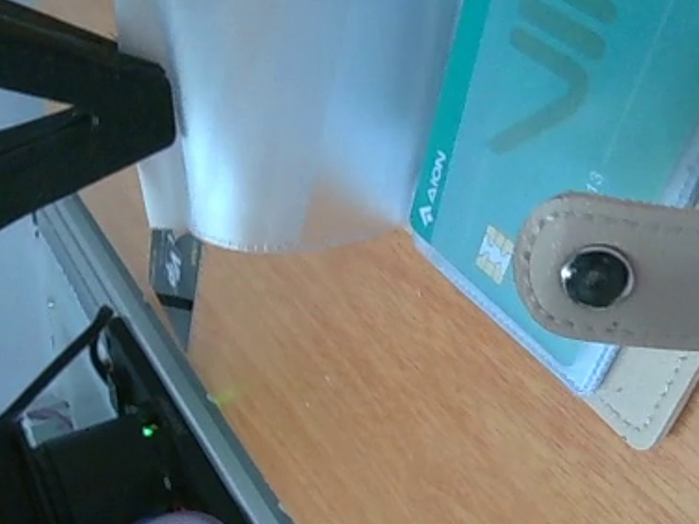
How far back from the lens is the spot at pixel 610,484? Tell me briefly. It's 0.149 meters away.
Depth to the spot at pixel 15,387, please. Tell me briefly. Around 0.746 meters.
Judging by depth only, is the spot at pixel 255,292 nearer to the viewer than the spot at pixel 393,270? no
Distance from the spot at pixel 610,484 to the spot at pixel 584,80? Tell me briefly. Somewhere around 0.085 meters.
